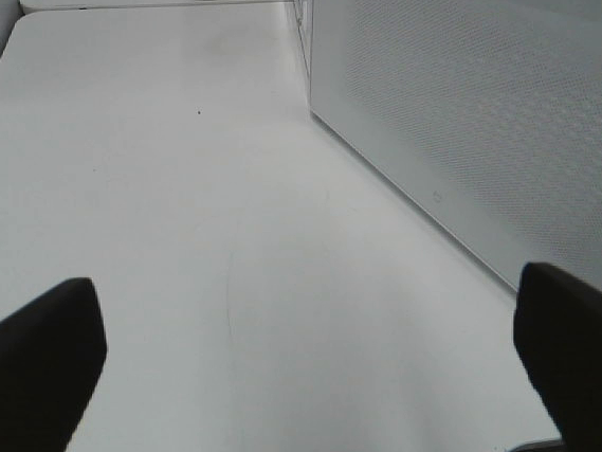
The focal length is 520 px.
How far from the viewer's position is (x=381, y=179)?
48.4cm

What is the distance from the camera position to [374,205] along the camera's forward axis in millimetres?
462

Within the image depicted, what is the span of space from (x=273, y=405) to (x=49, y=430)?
265mm

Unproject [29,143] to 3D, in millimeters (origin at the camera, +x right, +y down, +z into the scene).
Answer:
(-264, -81, 515)

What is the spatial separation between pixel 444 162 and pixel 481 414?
0.18 metres

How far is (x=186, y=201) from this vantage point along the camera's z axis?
0.47 metres

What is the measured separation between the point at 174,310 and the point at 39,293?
105 millimetres

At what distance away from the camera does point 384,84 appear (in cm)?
41.7

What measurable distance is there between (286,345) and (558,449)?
7.36 inches

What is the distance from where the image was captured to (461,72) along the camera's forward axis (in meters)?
0.34

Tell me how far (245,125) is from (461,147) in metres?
0.24

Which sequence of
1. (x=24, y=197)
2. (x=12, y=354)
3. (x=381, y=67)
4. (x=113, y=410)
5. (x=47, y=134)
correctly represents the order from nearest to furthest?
(x=12, y=354)
(x=113, y=410)
(x=381, y=67)
(x=24, y=197)
(x=47, y=134)

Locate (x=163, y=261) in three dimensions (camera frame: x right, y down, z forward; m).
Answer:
(-0.111, 0.029, 0.425)

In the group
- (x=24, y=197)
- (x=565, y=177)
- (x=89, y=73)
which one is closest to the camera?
(x=565, y=177)

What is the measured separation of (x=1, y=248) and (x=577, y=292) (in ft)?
1.47

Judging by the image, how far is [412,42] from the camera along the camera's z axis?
0.37 metres

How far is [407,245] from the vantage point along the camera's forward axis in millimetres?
435

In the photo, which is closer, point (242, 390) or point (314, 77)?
point (242, 390)

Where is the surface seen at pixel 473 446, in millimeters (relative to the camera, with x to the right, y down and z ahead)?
(109, 139, 335)

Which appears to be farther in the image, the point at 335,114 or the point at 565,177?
the point at 335,114

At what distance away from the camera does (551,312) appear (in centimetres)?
10.8

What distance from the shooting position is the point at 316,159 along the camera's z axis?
50.1cm

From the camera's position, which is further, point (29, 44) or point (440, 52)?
point (29, 44)
